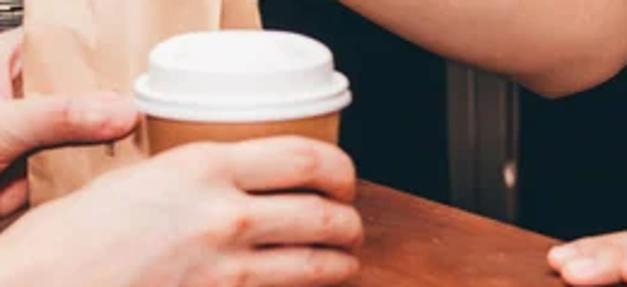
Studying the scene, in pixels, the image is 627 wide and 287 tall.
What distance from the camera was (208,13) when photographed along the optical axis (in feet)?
3.06

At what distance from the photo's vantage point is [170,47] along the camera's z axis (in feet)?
2.83

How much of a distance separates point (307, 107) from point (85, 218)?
12 centimetres

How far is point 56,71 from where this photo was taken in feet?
3.36

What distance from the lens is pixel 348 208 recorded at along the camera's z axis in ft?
2.86

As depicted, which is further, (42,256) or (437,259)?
(437,259)

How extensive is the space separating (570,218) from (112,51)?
6.05 feet

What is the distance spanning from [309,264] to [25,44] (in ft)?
0.91

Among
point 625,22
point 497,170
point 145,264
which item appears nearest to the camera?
point 145,264

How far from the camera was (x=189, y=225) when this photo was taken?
824mm

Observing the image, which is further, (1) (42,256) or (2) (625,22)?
(2) (625,22)

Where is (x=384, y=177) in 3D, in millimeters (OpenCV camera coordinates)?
(131, 62, 3047)

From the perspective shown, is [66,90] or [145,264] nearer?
[145,264]

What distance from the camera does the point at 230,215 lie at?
0.82 meters

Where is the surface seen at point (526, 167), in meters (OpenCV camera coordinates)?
(0.36, 0.04, 2.77)

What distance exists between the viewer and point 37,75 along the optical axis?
104 centimetres

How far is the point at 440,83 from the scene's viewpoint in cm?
286

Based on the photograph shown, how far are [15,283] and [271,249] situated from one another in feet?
0.42

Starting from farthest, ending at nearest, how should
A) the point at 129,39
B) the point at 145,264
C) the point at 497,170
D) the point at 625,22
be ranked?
the point at 497,170
the point at 625,22
the point at 129,39
the point at 145,264

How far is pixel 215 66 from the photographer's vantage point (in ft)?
2.72

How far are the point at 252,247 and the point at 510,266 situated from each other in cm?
24

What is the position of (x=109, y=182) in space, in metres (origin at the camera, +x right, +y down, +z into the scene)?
(-0.10, 0.02, 0.85)

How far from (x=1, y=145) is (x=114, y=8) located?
0.38 ft
